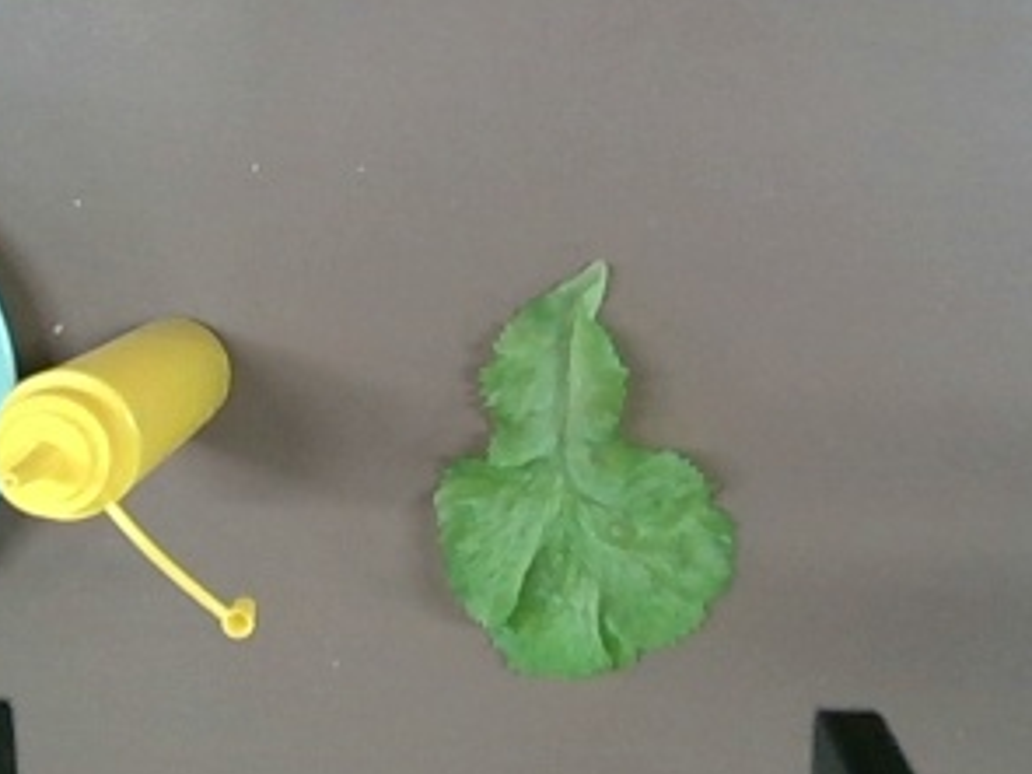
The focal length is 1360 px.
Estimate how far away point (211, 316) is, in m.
0.557
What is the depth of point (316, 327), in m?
0.557
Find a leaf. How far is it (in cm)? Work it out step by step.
Location: (585, 516)
Endpoints: (490, 350), (638, 651)
Span in pixels = sqrt((638 - 490)^2 + (651 - 350)^2) = 335 px
True span: about 14.1 cm
Depth = focal length * true span / span in pixels = 1360 * 14.1 / 335 = 57.2 cm
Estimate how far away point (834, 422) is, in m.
0.558
